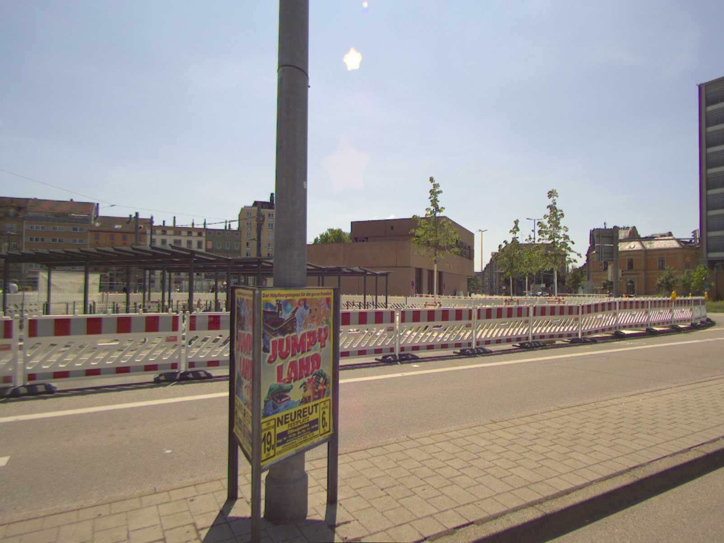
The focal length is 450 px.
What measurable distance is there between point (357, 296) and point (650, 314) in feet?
52.5

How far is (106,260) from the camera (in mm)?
15966

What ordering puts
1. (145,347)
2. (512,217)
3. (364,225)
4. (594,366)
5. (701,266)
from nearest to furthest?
(594,366) → (145,347) → (512,217) → (364,225) → (701,266)

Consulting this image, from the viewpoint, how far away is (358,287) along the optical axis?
31.5 meters

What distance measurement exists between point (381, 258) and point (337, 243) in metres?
3.58

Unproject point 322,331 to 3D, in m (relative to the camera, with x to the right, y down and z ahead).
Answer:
(-0.23, 0.34, 2.65)

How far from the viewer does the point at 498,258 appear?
27.3 m

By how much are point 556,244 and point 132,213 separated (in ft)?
103

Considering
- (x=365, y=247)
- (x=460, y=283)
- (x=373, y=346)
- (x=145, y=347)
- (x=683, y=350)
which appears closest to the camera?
(x=373, y=346)

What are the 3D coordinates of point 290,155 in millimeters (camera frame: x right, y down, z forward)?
(-400, -627, 2516)

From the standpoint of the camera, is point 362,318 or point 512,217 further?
point 512,217

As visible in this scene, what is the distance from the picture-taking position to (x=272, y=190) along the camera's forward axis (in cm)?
249

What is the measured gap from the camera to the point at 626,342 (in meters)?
11.7

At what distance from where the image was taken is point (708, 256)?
7877 centimetres

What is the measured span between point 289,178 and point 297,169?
87mm

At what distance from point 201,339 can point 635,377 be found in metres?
11.4

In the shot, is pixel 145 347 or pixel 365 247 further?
pixel 365 247

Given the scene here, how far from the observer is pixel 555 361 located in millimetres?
8599

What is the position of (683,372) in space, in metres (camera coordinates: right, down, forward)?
(5.35, 1.61, 7.36)

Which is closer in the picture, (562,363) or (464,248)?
(562,363)

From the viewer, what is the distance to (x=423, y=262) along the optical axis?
33.3 meters

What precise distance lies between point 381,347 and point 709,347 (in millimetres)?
8080

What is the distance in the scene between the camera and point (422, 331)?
1472 centimetres
